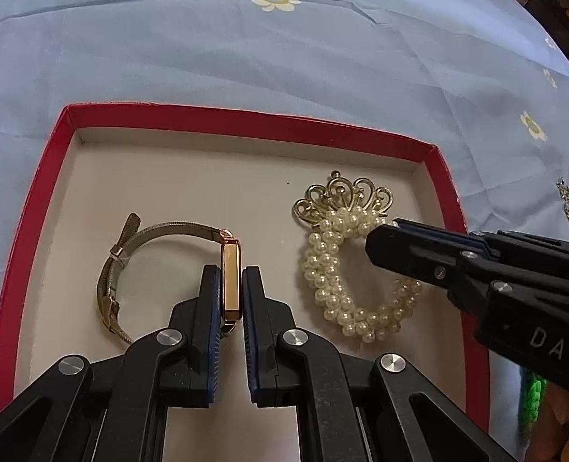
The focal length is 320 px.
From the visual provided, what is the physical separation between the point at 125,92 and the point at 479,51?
41.6 centimetres

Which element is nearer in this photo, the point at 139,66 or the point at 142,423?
the point at 142,423

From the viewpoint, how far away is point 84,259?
4.85 inches

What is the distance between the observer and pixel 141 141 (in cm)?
14.9

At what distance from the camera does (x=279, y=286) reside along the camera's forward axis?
0.474 feet

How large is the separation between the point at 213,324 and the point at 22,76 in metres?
0.206

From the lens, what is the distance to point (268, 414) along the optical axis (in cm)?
12.2

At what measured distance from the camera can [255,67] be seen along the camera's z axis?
7.47 inches

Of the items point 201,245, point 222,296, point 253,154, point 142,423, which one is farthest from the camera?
point 253,154

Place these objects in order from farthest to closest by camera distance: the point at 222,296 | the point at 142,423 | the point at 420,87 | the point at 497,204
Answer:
the point at 420,87 → the point at 497,204 → the point at 222,296 → the point at 142,423

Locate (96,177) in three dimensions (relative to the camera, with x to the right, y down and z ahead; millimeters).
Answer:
(-93, -26, 138)

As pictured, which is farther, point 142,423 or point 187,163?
point 187,163

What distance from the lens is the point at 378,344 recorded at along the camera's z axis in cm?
14.6

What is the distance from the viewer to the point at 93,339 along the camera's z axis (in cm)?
11.2

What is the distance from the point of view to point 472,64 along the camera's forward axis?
0.287m

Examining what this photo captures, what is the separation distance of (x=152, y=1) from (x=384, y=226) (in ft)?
0.791

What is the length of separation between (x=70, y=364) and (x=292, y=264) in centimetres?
10.6

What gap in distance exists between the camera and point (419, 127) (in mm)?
211

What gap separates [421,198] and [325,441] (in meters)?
0.163

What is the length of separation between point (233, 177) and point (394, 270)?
90mm

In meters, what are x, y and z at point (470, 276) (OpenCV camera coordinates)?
(0.065, 0.017, 0.097)

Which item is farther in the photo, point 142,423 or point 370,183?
point 370,183

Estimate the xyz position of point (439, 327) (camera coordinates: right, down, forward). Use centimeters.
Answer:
(8.7, 5.5, 15.7)
